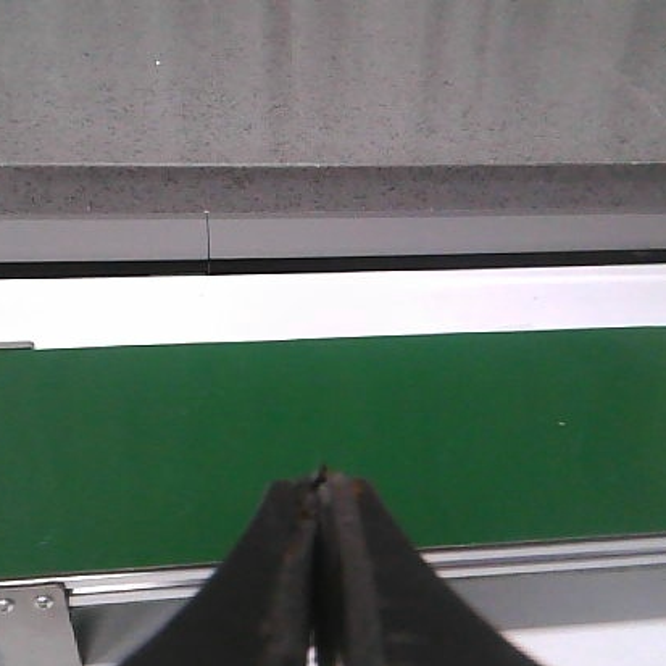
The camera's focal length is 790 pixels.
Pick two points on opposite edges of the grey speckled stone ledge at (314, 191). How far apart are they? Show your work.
Physical span ≈ 3.5 cm
Opposite edges: (314, 167), (314, 212)
Span in pixels = 212 - 167 = 45 px
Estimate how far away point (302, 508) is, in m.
0.106
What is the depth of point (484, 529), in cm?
35.8
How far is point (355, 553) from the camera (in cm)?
9.3
